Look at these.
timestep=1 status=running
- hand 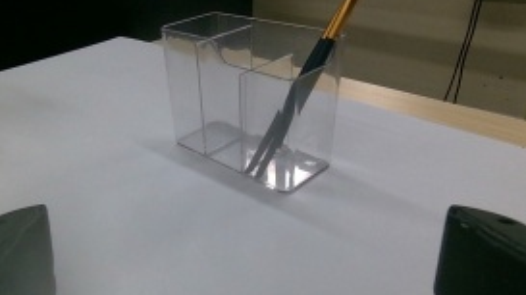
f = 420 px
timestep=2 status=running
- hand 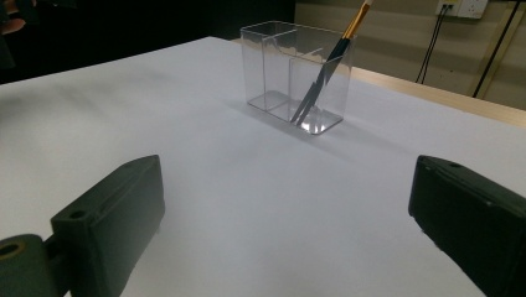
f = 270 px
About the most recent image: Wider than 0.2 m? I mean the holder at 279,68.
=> no
